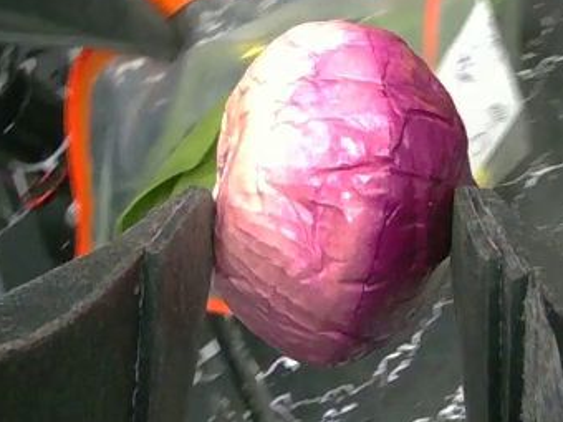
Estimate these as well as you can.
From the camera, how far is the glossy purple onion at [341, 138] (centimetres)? ~13.0 centimetres
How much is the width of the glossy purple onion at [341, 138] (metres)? ~0.048 metres
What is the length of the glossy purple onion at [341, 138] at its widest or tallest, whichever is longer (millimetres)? ~67 millimetres
